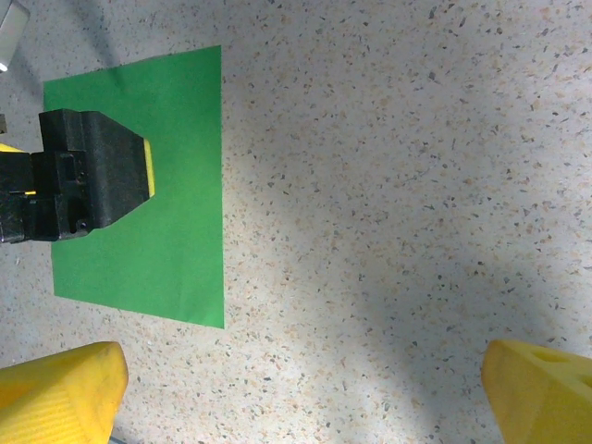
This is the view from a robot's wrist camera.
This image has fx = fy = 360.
Given 10 cm, is point [519, 328] nearer the camera than that? Yes or no? -> No
How far does point [410, 21] lie from the point of view of this shot? -> Approximately 19.0 cm
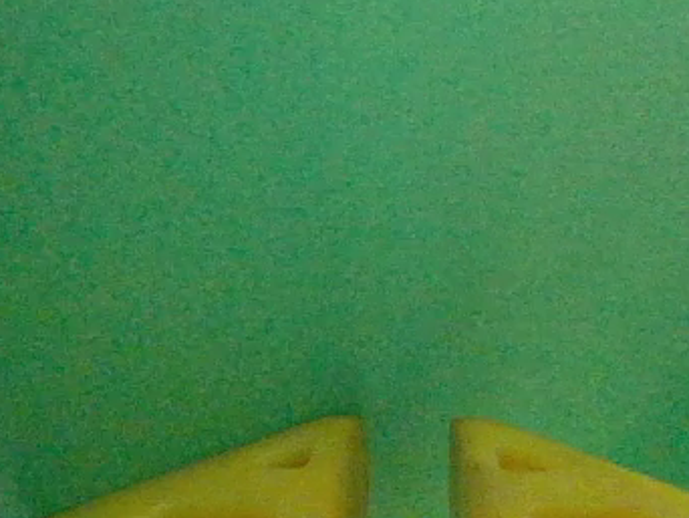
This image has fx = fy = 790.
Given 8 cm, is point [663, 230] nearer the camera than that? Yes or no? -> No
How far does point [295, 230] lie from the point of view of this shot? -> Approximately 7.7 cm
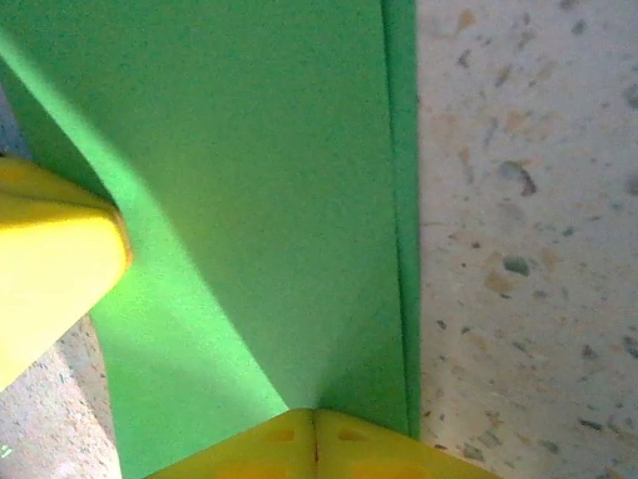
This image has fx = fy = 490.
Given 10 cm, is point [317, 200] nearer the camera than that? Yes or no? -> Yes
How far does point [445, 203] lie from the point of view of this shot? -> Approximately 6.1 cm
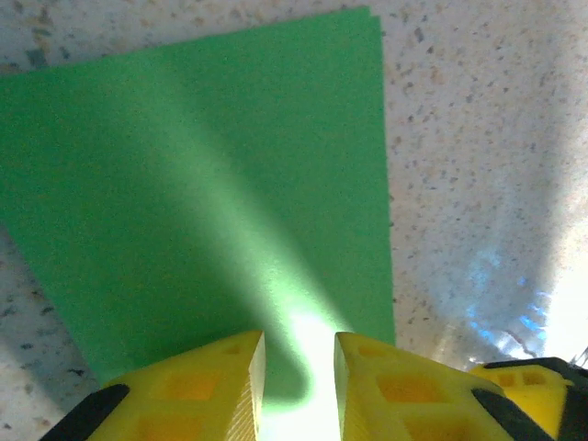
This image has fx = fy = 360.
Given 27 cm, is point [520, 33] nearer the camera than that? Yes or no? -> Yes
How far does point [326, 346] lie from the point of view of this shot? -> Approximately 12.7 cm
